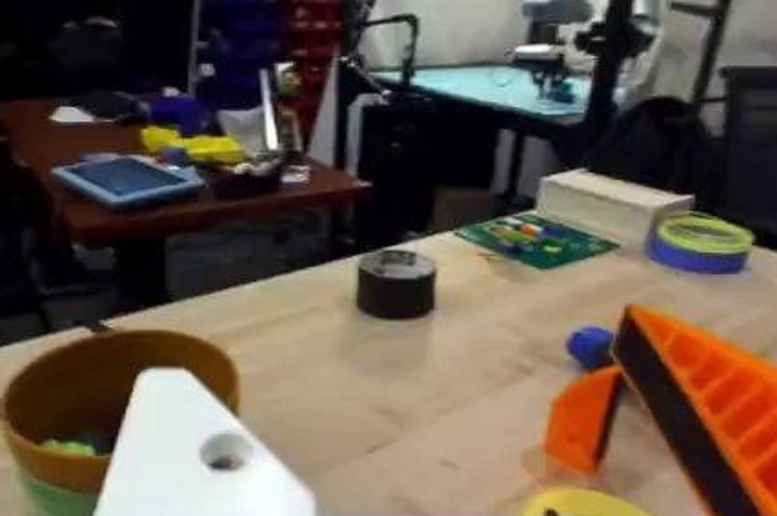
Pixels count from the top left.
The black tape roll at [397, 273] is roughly 80mm across.
